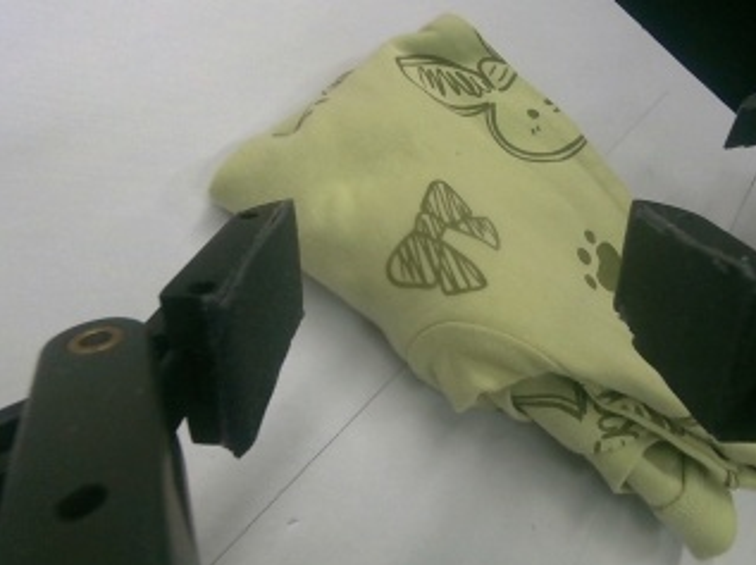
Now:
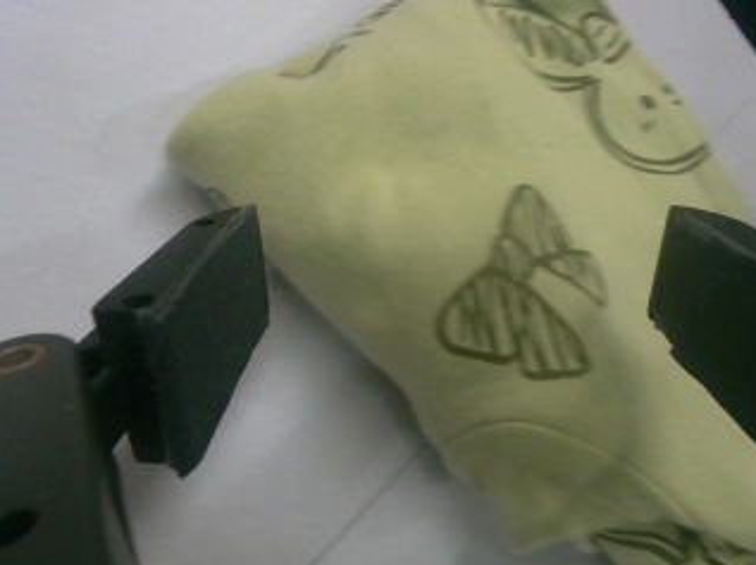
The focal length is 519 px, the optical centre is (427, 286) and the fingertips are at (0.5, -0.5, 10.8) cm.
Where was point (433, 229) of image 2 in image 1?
[378, 215]
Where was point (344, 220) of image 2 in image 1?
[322, 217]
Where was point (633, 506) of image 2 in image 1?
[524, 365]
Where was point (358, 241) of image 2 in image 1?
[332, 228]
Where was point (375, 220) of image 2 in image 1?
[341, 214]
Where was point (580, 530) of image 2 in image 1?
[497, 388]
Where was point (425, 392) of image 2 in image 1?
[387, 317]
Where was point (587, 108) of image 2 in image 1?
[489, 124]
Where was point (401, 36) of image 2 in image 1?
[348, 99]
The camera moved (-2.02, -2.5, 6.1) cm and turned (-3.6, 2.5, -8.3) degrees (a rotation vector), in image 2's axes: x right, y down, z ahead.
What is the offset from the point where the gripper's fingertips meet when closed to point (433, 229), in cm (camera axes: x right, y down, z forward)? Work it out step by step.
Same point in image 1: (378, 215)
Lens distortion: small
Corrected for the turn = (378, 215) rotated by (3.6, -2.5, 8.3) degrees = (368, 173)
Parallax in x = 368 - 433 = -65 px
Pixels from centre = 368 - 427 = -59 px
Depth = (focal length * move right - pixels from centre * move ahead) / parallax = (519 * (-2.02) - (-59) * 6.1) / (-65) = (-1048.38 - (-359.9)) / (-65) = -688.48 / (-65) = 10.6 cm
Right of the camera = (x - centre x) * depth / focal length = (433 - 427) * 10.6 / 519 = 0.1 cm
Down from the camera = (y - centre y) * depth / focal length = (229 - 286) * 10.6 / 519 = -1.2 cm
Offset = (right, down, depth) - fingertips = (0.1, -1.2, 10.6) - (0.5, -0.5, 10.8) = (-0.4, -0.7, -0.2) cm
Is that point where the fingertips would close? yes
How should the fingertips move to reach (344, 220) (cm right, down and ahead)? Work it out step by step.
Same point in image 1: (322, 217)
Lens distortion: small
Corrected for the turn = (322, 217) rotated by (3.6, -2.5, 8.3) degrees = (311, 166)
Parallax in y = 166 - 220 = -54 px
Pixels from centre = 166 - 286 = -120 px
Depth = (focal length * move down - pixels from centre * move ahead) / parallax = (519 * (-2.5) - (-120) * 6.1) / (-54) = (-1297.5 - (-732)) / (-54) = -565.5 / (-54) = 10.5 cm
Right of the camera = (x - centre x) * depth / focal length = (344 - 427) * 10.5 / 519 = -1.7 cm
Down from the camera = (y - centre y) * depth / focal length = (220 - 286) * 10.5 / 519 = -1.3 cm
Offset = (right, down, depth) - fingertips = (-1.7, -1.3, 10.5) - (0.5, -0.5, 10.8) = (-2.2, -0.8, -0.3) cm
Is that point where the fingertips would close? maybe
